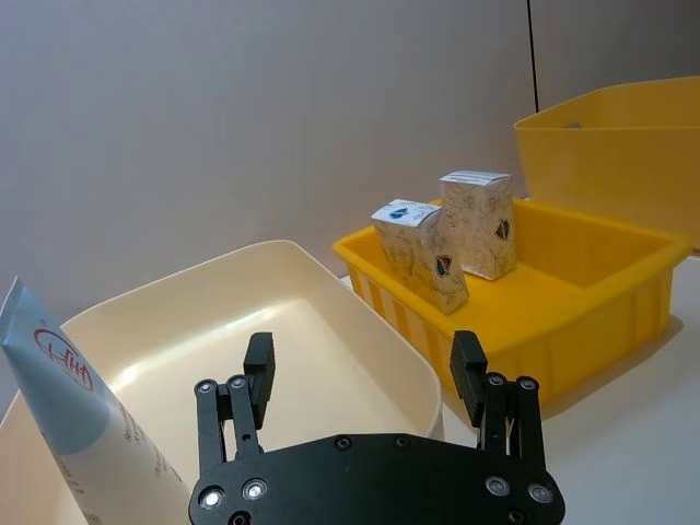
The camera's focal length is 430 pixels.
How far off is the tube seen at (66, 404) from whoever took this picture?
The tube seen at (66, 404) sits about 178 mm away.
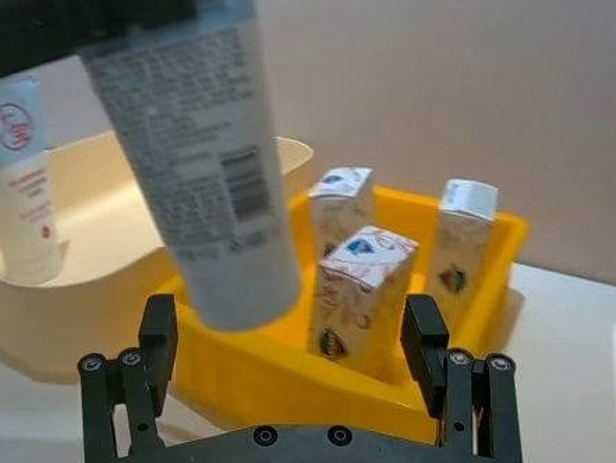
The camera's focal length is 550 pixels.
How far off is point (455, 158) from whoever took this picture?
Point (455, 158) sits about 517 mm away.
